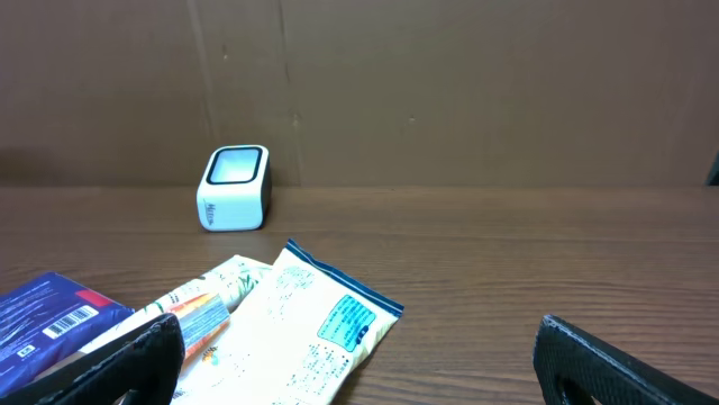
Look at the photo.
<question>Compute the depth of the point at x=29, y=363 in camera coordinates.</question>
<answer>~25.0 cm</answer>
<question>Which of the point at x=602, y=198 and the point at x=570, y=243 is at the front, depth-wise?</question>
<answer>The point at x=570, y=243</answer>
<question>Which one's further back, the point at x=107, y=308 or the point at x=176, y=204?</question>
<answer>The point at x=176, y=204</answer>
<question>Estimate how far from the lens the point at x=480, y=244 is.</question>
<answer>~45.4 cm</answer>
